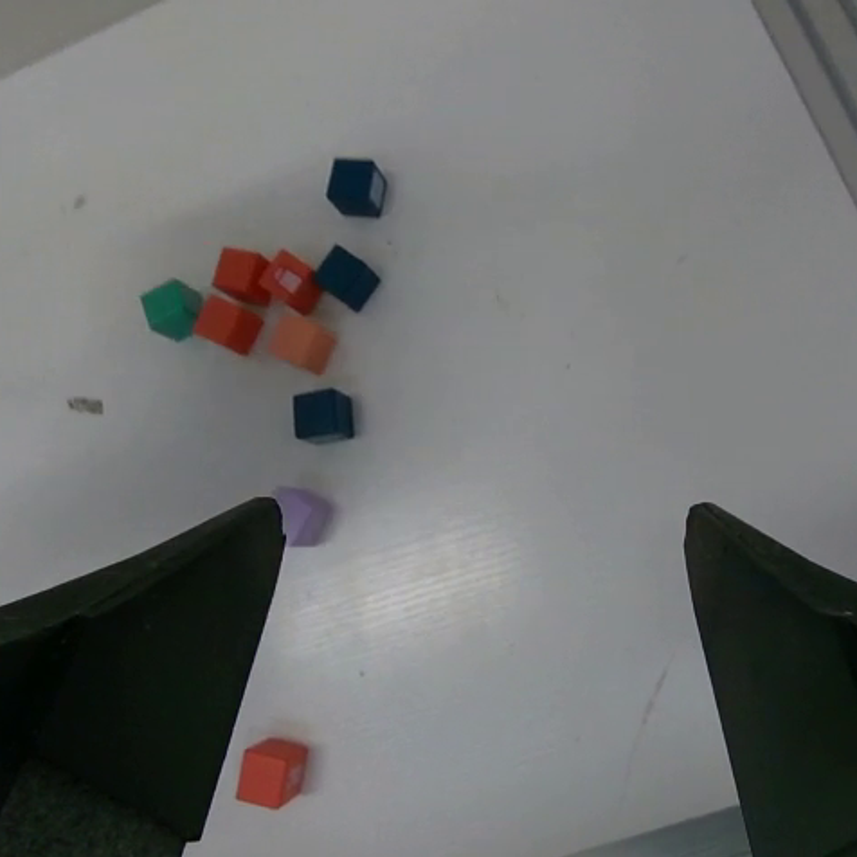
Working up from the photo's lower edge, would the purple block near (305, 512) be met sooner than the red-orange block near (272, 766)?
No.

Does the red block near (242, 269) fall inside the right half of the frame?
No.

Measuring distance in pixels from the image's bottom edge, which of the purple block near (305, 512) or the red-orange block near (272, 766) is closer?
The red-orange block.

